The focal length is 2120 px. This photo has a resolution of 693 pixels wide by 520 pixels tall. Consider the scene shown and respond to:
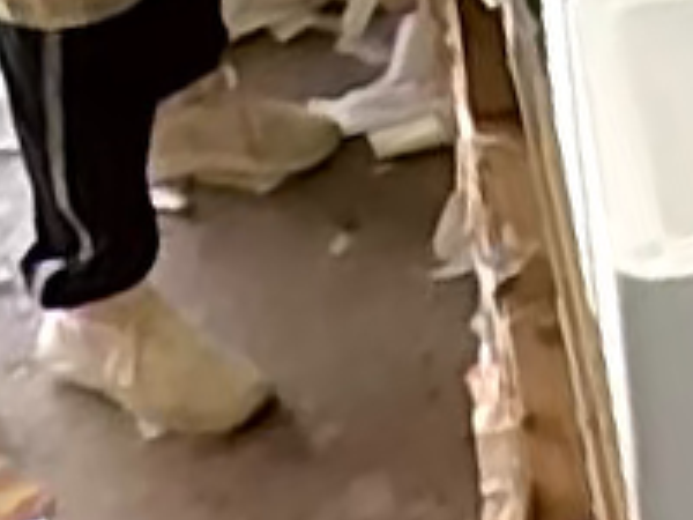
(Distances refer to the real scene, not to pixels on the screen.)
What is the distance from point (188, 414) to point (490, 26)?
912mm

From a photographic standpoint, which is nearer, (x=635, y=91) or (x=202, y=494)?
(x=635, y=91)

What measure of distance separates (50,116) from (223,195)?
0.31m

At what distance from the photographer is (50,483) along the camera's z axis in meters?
1.91

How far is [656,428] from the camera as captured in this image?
2.041 feet

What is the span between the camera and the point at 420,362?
198.8cm

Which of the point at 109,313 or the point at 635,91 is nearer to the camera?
the point at 635,91

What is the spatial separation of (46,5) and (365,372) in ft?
1.43

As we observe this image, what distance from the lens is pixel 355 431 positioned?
190.3 centimetres

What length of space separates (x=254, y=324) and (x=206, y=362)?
0.13 metres

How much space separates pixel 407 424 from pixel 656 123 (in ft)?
3.94

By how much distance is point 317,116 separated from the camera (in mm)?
2269

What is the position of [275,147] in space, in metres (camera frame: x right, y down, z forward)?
(-0.073, -0.118, 2.249)

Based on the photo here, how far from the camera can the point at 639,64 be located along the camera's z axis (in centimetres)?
69.7

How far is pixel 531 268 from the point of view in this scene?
1009mm

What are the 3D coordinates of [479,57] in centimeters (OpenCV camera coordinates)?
(6.9, -10.6, 111.2)

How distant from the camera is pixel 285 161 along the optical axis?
2247mm

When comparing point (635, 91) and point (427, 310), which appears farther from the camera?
point (427, 310)

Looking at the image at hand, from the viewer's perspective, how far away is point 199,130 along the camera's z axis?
226.0 centimetres

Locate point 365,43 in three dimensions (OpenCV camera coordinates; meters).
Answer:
(0.021, -0.242, 2.386)

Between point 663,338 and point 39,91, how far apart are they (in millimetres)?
1402
